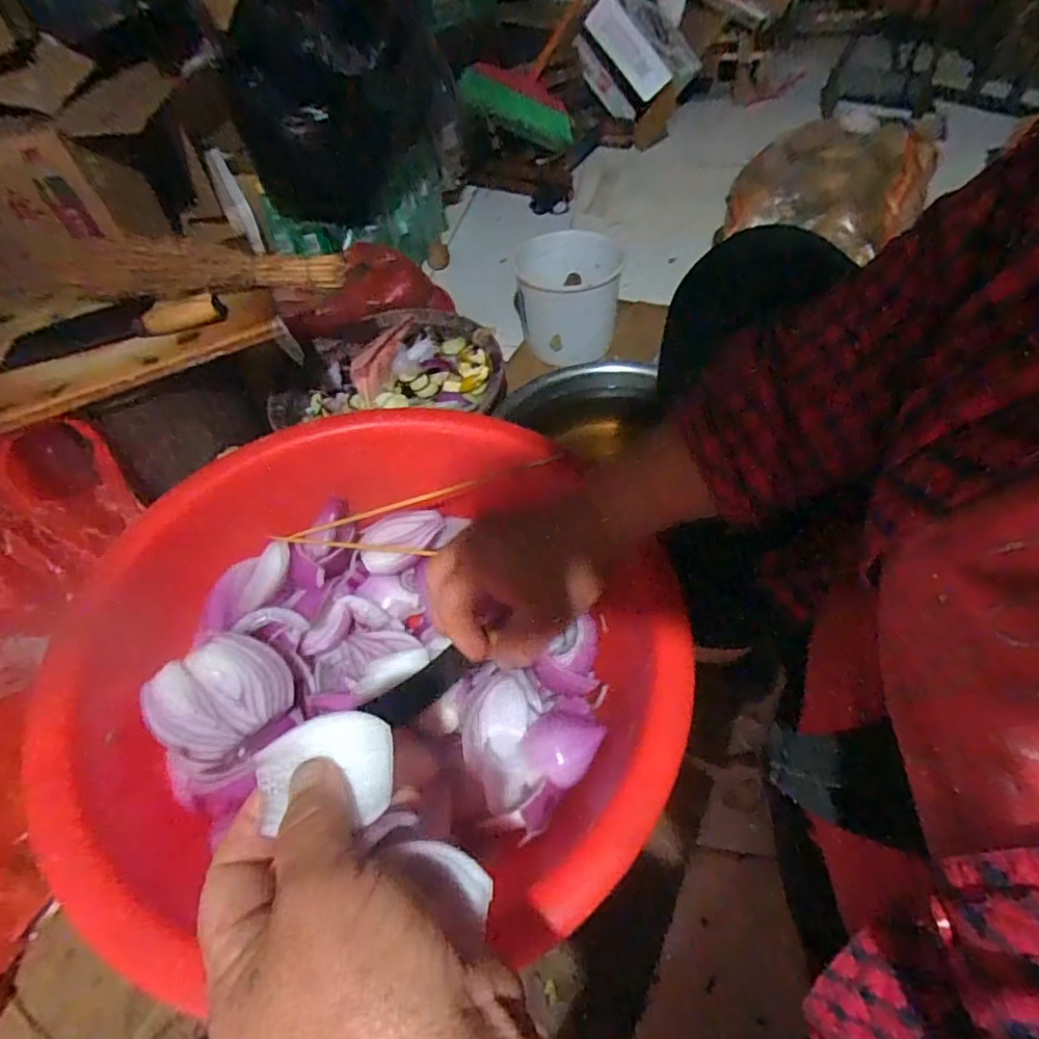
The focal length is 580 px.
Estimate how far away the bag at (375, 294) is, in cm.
100.0
